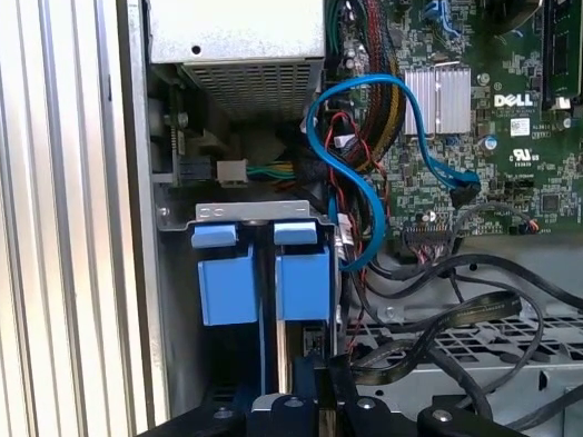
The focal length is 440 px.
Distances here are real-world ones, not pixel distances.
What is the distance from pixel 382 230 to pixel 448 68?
0.510ft

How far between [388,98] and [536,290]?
0.194 metres

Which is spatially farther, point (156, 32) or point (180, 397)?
point (180, 397)

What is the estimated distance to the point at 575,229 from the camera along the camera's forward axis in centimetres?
31.5

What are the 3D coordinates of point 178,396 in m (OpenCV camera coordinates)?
(-0.050, 0.079, 0.190)

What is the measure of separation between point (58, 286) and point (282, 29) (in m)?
0.262

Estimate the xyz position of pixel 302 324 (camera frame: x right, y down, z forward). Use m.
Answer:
(0.004, 0.043, 0.178)

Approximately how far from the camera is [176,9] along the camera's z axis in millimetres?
156

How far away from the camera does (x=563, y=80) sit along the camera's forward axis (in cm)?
28.9

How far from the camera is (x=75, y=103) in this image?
31.5cm

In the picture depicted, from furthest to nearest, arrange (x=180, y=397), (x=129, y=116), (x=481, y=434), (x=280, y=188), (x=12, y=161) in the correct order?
1. (x=12, y=161)
2. (x=280, y=188)
3. (x=180, y=397)
4. (x=129, y=116)
5. (x=481, y=434)

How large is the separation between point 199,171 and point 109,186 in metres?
0.163

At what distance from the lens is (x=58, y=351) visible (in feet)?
1.056

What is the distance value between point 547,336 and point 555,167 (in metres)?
0.117

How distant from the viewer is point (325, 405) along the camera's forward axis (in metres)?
0.114

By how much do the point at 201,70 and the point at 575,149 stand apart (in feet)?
0.894

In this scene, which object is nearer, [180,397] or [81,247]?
[180,397]

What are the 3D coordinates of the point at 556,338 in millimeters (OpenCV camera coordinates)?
(167, 76, 275)

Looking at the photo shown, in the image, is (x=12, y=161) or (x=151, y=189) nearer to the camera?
(x=151, y=189)

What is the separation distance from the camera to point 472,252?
32.1 cm

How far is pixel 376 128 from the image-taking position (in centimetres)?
24.4

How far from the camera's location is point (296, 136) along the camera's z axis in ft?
0.953

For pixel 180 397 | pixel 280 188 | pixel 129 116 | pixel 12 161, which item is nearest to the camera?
pixel 129 116
